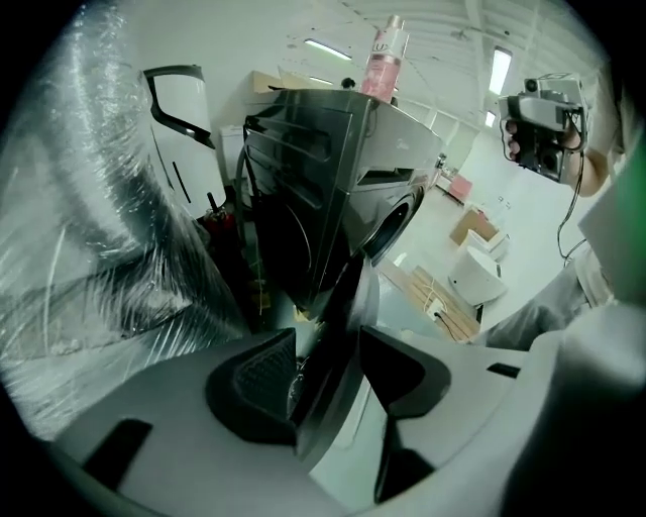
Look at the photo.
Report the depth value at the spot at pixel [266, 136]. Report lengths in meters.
0.324
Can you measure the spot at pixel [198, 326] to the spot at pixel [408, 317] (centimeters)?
113.3
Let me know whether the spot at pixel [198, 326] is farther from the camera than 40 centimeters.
no
